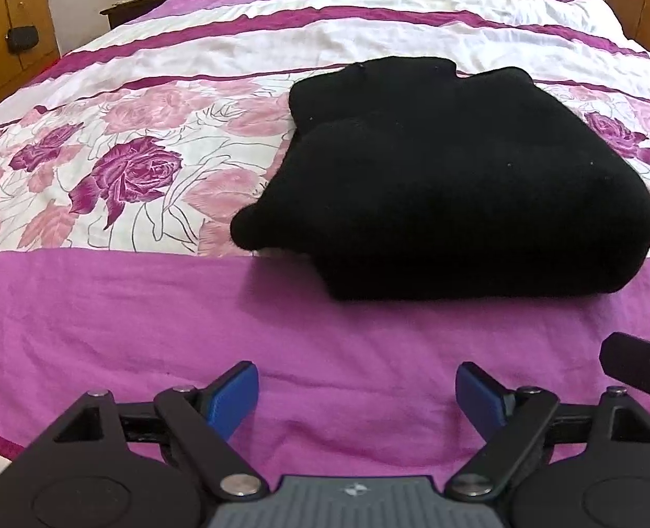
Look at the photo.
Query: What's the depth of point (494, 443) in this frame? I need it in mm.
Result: 68 millimetres
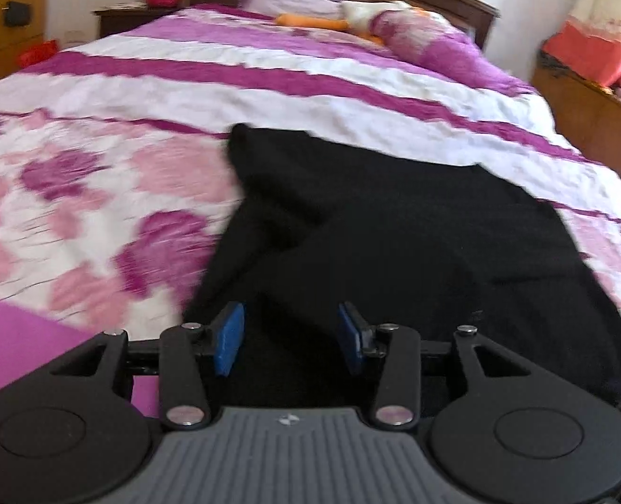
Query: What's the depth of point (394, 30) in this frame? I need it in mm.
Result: 1103 millimetres
